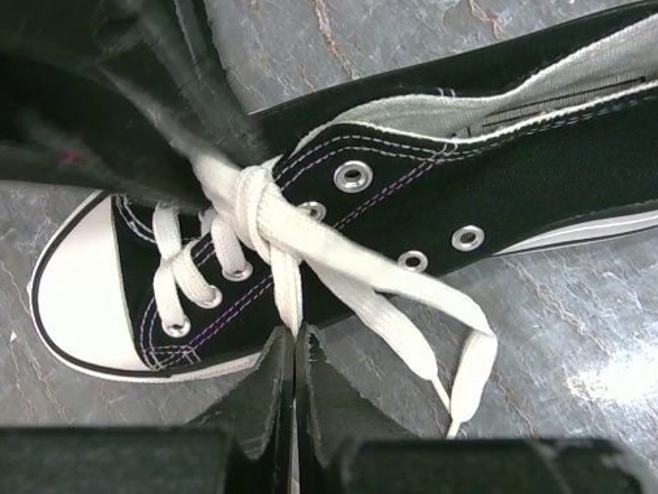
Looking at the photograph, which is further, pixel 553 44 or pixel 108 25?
pixel 553 44

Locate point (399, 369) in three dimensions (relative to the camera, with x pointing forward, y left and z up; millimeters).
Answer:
(191, -26, -46)

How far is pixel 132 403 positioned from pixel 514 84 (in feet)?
0.661

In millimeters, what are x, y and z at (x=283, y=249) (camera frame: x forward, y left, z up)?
(135, 12, -1)

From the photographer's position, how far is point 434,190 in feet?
0.454

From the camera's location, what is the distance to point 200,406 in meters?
0.216

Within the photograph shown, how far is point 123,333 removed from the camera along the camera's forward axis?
178 mm

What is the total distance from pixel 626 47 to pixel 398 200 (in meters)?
0.065

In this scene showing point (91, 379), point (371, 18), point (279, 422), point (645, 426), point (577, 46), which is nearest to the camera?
point (279, 422)

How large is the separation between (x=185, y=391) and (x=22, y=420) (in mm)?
102

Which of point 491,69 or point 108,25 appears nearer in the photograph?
point 108,25

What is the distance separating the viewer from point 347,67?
201mm

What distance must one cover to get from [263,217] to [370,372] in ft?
0.293

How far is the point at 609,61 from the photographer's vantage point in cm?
13.0

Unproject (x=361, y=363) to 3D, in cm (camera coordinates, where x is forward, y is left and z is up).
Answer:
(19.5, -1.2, -4.5)

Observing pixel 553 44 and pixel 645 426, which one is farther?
pixel 645 426

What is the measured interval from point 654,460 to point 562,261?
7.0 cm

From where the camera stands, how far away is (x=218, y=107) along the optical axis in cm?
12.5

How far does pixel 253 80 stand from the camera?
0.213 m

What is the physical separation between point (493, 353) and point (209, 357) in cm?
9.9

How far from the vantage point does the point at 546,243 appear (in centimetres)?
16.2

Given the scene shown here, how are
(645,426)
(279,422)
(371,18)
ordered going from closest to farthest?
(279,422) → (645,426) → (371,18)

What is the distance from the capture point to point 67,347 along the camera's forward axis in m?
0.188
